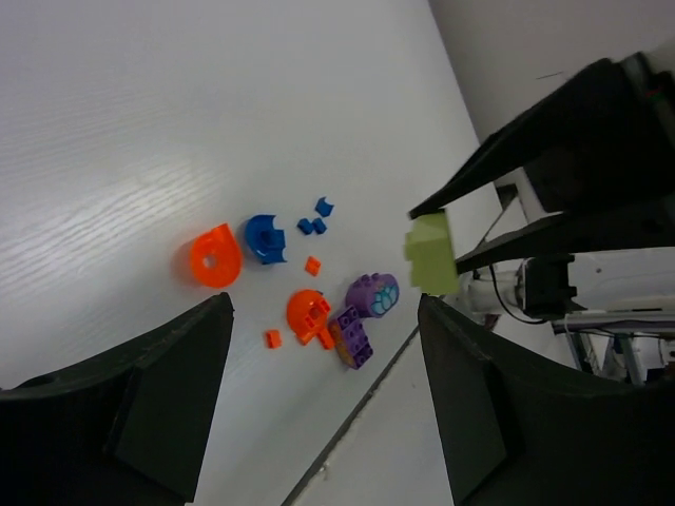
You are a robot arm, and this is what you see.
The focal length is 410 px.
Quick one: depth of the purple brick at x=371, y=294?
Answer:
I'd estimate 45.1 cm.
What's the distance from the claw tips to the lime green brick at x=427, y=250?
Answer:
The lime green brick at x=427, y=250 is 8.1 cm away.
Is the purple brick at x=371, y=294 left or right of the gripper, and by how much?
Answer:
From here, 4.1 cm to the right.
